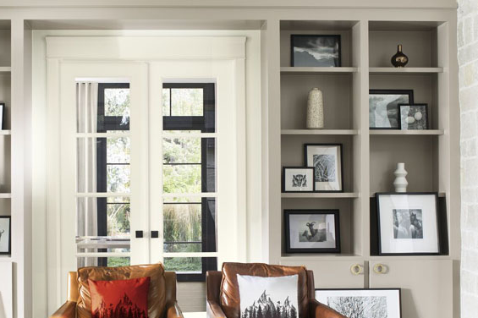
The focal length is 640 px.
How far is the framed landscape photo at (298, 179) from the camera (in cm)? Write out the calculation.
Endpoints: (281, 179), (314, 179)
Physical span ≈ 26.5 cm
Span in pixels = 314 − 281 = 33 px
Distance = focal length × physical span / span in pixels = 640 × 26.5 / 33 = 513.9 cm
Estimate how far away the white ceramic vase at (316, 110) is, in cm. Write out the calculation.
Endpoints: (315, 87), (314, 129)
Physical span ≈ 33.5 cm
Span in pixels = √((315 − 314)² + (129 − 87)²) = 42 px
Distance = focal length × physical span / span in pixels = 640 × 33.5 / 42 = 510.5 cm
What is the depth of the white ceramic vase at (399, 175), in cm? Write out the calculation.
Endpoints: (400, 162), (400, 192)
Physical span ≈ 24.5 cm
Span in pixels = 192 − 162 = 30 px
Distance = focal length × physical span / span in pixels = 640 × 24.5 / 30 = 522.7 cm
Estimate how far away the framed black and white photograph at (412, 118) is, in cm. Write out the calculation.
Endpoints: (399, 117), (427, 117)
Physical span ≈ 23.2 cm
Span in pixels = 427 − 399 = 28 px
Distance = focal length × physical span / span in pixels = 640 × 23.2 / 28 = 530.3 cm
